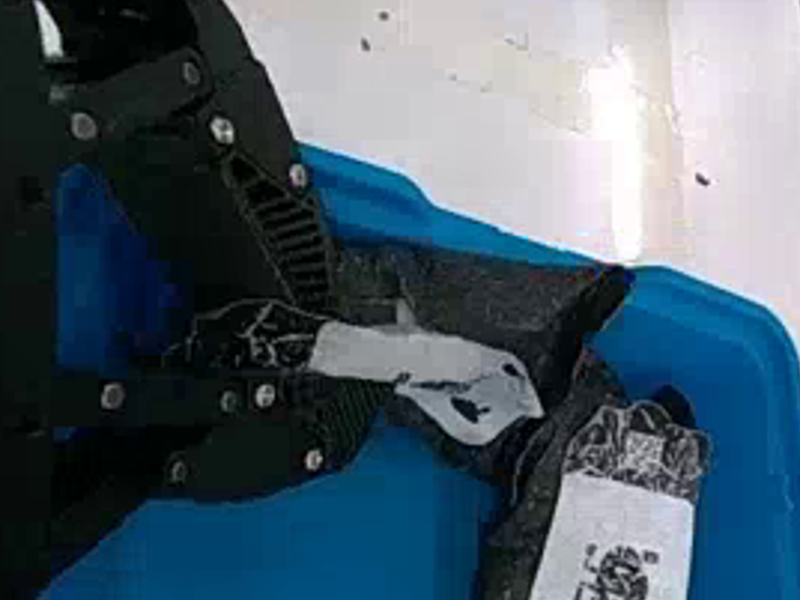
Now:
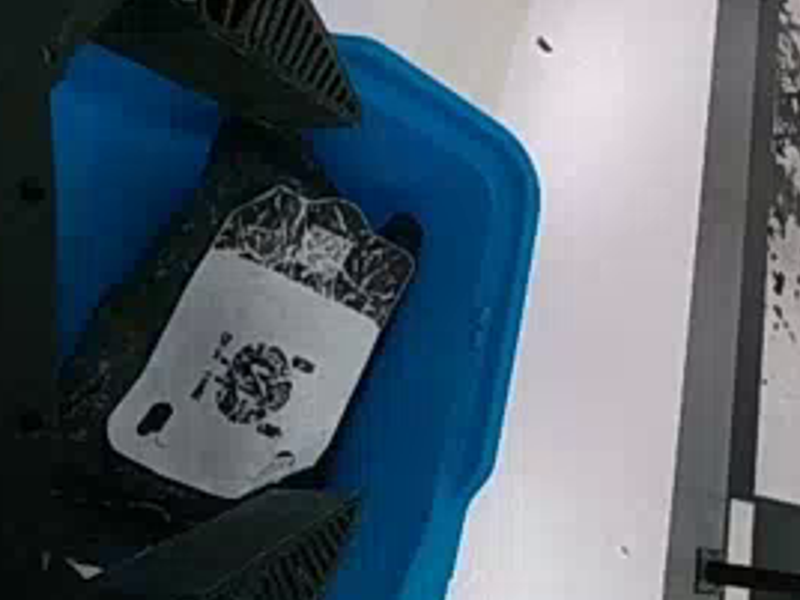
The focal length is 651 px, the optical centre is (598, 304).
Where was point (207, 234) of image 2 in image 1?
[557, 462]
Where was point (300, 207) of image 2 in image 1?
[617, 419]
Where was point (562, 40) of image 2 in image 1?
[714, 171]
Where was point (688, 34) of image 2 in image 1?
out of view
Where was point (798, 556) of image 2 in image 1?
out of view
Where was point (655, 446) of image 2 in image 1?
out of view
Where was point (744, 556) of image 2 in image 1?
out of view
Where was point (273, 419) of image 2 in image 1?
out of view
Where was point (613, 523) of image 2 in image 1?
out of view
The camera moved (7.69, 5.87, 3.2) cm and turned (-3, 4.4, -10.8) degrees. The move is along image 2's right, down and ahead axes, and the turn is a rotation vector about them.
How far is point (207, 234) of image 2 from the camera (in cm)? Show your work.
Match in image 1: (557, 462)
Lens distortion: small
Corrected for the turn = (557, 462) rotated by (3, -4.4, 10.8) degrees = (482, 413)
Disparity in x = 482 - 207 = 275 px
Pixels from centre = 482 - 598 = -116 px
Depth = (focal length * move right - pixels from centre * move ahead) / disparity = (651 * 7.69 - (-116) * 3.2) / 275 = (5006.19 - (-371.2)) / 275 = 5377.39 / 275 = 19.6 cm
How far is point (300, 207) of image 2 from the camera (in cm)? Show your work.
Match in image 1: (617, 419)
Lens distortion: small
Corrected for the turn = (617, 419) rotated by (3, -4.4, 10.8) degrees = (549, 381)
Disparity in x = 549 - 300 = 249 px
Pixels from centre = 549 - 598 = -49 px
Depth = (focal length * move right - pixels from centre * move ahead) / disparity = (651 * 7.69 - (-49) * 3.2) / 249 = (5006.19 - (-156.8)) / 249 = 5162.99 / 249 = 20.7 cm
